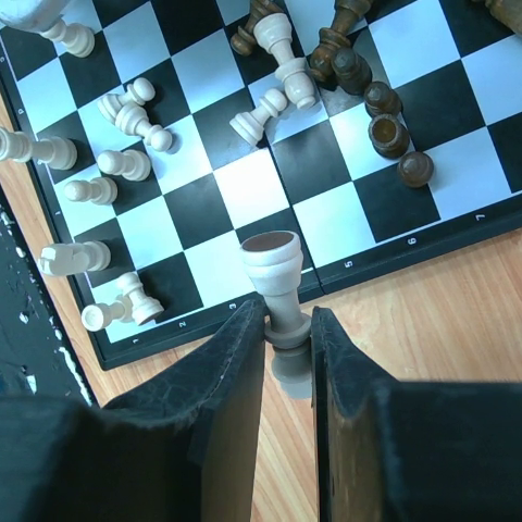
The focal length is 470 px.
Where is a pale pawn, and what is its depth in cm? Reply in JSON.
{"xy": [248, 122], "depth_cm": 21.7}
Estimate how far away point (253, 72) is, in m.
0.228
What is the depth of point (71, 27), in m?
0.238
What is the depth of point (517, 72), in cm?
19.8
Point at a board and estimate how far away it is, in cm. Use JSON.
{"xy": [508, 119], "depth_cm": 20.0}
